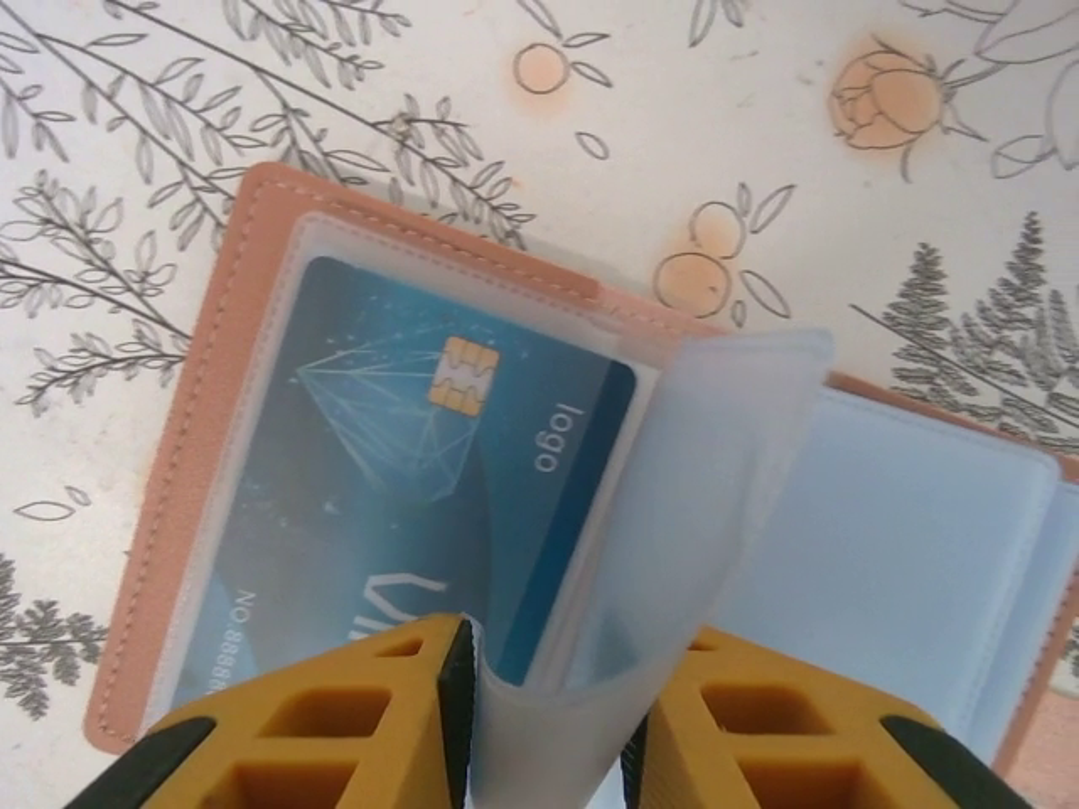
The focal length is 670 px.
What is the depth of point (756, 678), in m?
0.071
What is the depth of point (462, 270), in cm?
11.0
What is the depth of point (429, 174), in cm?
10.9
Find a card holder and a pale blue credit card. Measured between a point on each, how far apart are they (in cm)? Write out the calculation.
Card holder: pixel (282, 203), depth ≈ 10.8 cm
Pale blue credit card: pixel (432, 442), depth ≈ 11.2 cm
Gap in the image plane ≈ 4.6 cm
Depth gap = 11.2 - 10.8 = 0.4 cm
Total distance = √(gap in the image plane² + depth gap²) = √(4.6² + 0.4²) = 4.6 cm
